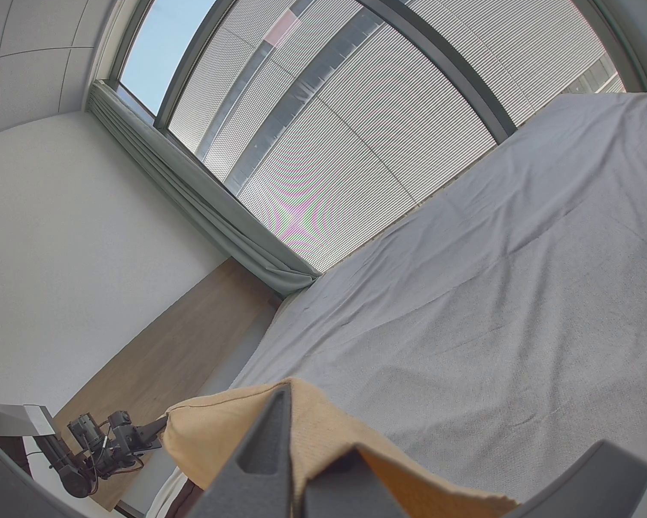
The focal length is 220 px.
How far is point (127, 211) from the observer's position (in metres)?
1.070

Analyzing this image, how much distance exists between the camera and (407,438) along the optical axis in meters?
0.257

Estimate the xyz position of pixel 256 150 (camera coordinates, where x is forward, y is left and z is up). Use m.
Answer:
(1.195, 0.379, 0.641)

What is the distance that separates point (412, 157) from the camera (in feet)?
3.412

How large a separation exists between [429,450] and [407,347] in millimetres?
212

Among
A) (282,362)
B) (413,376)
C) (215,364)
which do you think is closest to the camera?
(413,376)

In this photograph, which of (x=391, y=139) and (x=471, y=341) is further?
(x=391, y=139)

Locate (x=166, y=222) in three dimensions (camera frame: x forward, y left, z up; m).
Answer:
(1.261, 1.040, 0.254)

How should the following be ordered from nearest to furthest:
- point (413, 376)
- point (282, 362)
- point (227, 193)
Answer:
point (413, 376) → point (282, 362) → point (227, 193)

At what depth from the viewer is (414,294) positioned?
0.535 metres

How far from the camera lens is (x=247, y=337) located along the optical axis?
118.9 cm

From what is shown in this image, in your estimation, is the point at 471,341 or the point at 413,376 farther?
the point at 413,376

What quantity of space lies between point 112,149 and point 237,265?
141.8 cm

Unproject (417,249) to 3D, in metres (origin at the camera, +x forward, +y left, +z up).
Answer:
(0.710, -0.309, 0.032)

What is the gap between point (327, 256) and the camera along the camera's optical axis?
1.365m

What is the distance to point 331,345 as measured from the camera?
0.623 metres

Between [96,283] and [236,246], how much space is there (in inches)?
32.42

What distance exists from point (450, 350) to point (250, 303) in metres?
1.198

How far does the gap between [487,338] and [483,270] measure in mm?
169

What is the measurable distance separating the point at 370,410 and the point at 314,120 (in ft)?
4.035

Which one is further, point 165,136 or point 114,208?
point 165,136

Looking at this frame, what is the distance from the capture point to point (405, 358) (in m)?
0.395

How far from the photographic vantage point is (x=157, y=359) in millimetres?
772
